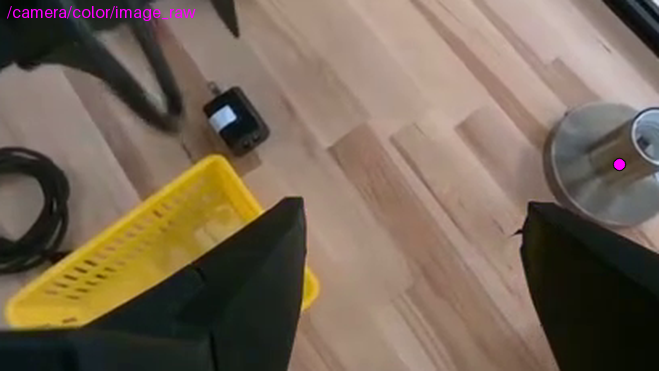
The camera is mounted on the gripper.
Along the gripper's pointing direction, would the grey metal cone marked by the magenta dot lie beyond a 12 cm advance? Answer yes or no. Yes
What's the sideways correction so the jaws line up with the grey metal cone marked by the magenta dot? 16.5 cm right
